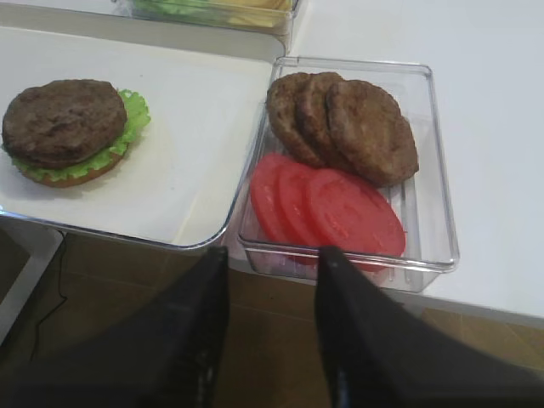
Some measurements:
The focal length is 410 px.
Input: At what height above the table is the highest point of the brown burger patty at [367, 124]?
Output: Its top is 6.5 centimeters up.
